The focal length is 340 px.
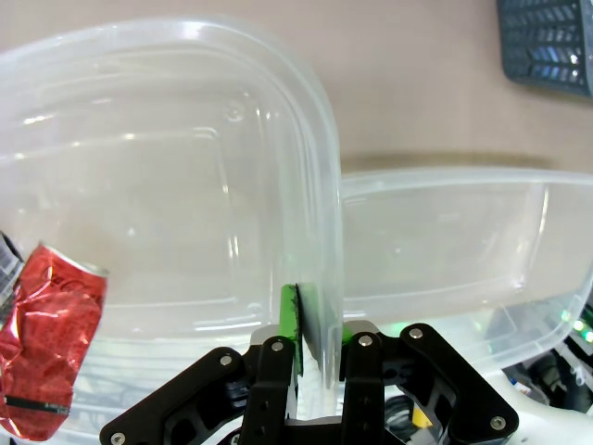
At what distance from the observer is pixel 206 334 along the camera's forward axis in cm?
34.9

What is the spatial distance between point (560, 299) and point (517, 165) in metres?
0.271

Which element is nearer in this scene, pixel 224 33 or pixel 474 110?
pixel 224 33

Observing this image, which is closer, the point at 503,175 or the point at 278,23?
the point at 278,23

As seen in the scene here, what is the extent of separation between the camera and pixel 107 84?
0.234 metres

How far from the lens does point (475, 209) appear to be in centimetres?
33.3

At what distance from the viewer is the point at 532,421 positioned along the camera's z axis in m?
0.318

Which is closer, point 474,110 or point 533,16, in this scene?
point 533,16

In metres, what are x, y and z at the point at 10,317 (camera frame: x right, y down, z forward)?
(-0.176, 0.054, 0.148)

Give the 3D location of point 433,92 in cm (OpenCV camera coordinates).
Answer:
(12.7, -12.8, 28.0)

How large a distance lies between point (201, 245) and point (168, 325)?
11.0 centimetres

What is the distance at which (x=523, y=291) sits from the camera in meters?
0.393

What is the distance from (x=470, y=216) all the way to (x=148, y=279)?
1.131 feet

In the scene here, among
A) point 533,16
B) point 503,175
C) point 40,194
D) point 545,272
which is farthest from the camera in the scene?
point 545,272

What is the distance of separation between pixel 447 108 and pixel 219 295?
0.955ft

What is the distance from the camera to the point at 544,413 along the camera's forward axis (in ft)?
1.057

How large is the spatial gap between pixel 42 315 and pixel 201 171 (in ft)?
0.561

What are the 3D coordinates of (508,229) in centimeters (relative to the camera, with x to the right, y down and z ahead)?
(25.2, 0.0, 34.9)

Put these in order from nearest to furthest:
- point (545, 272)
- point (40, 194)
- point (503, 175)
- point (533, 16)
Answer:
point (533, 16)
point (40, 194)
point (503, 175)
point (545, 272)

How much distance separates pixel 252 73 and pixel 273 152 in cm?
6.8

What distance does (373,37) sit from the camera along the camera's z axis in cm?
25.6

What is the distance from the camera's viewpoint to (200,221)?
0.960 feet

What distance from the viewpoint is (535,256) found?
1.218ft
